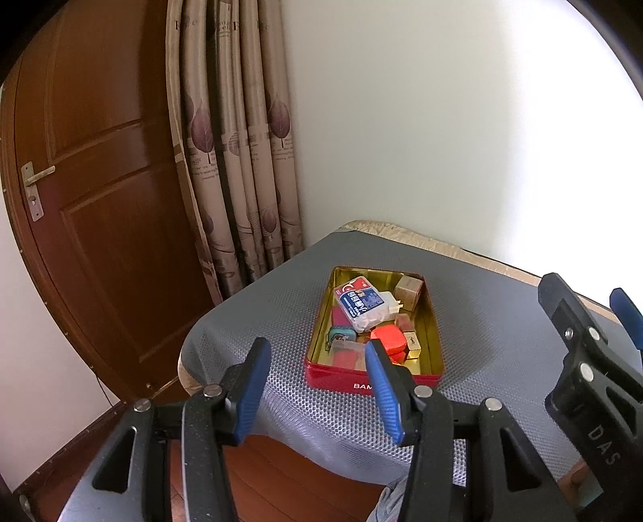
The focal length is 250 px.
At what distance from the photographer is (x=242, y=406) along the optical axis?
69 millimetres

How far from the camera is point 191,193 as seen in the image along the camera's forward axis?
0.67 meters

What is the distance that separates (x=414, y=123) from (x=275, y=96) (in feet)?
1.58

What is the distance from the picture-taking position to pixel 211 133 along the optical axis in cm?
60.2

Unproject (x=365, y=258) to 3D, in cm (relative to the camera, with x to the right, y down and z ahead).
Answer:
(12.0, -4.5, 61.1)

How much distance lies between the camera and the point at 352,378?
0.946 feet

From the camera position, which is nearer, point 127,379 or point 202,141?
point 202,141

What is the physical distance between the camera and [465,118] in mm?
486

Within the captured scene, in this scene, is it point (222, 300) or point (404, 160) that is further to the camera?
point (222, 300)

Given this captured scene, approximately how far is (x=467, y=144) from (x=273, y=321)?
67.3 cm

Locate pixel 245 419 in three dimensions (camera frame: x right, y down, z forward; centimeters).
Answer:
(-2.4, 4.8, 7.0)

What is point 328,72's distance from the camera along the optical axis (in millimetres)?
648

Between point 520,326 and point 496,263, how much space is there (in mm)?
258

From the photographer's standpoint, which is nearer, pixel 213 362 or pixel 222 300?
pixel 213 362

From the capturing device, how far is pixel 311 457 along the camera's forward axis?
0.41 meters

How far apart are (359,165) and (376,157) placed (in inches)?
2.75

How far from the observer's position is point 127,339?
73.9 centimetres
